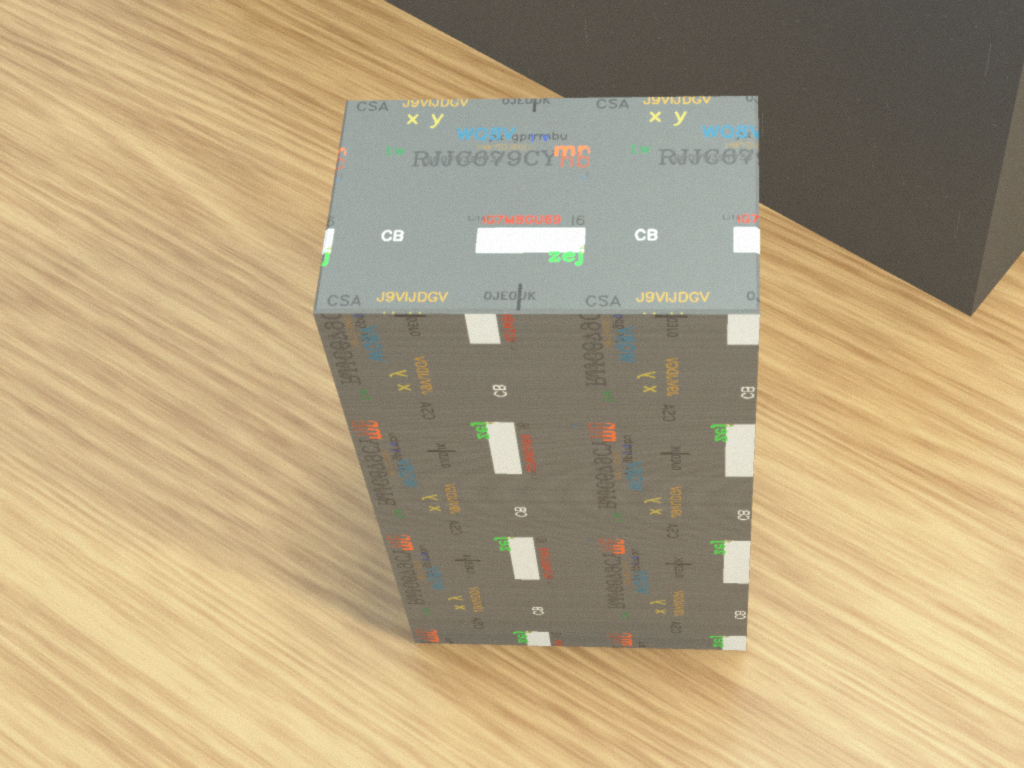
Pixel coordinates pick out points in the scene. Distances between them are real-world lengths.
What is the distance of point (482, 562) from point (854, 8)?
18.7 centimetres

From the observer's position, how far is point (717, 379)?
40.2 centimetres

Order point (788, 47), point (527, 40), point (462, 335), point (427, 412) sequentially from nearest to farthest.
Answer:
point (462, 335), point (427, 412), point (788, 47), point (527, 40)

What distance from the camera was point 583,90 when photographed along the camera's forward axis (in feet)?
2.067

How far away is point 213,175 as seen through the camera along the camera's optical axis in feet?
2.087

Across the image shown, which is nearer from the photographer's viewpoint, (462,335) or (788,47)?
(462,335)

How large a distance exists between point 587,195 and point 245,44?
1.000 feet

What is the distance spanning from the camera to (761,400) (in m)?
0.564

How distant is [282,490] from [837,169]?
200 mm

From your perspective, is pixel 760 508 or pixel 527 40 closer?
pixel 760 508

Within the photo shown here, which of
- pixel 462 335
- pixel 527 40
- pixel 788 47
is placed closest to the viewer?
pixel 462 335

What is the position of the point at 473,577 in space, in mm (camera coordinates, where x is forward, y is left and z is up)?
(490, 10, -52)

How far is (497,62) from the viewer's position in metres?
0.654

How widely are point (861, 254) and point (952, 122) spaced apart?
0.272ft

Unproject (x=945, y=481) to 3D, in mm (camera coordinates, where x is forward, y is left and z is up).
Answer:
(543, -130, -29)

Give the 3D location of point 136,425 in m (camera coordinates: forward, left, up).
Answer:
(0.580, 0.121, -0.013)

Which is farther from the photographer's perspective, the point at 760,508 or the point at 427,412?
the point at 760,508

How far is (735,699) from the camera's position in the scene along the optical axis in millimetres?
510

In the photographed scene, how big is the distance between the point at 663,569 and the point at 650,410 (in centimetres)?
7.8

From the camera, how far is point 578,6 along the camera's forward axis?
23.45 inches

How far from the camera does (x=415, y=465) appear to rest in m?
0.442

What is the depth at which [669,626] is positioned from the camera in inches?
19.98

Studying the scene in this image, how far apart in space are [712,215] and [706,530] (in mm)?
99
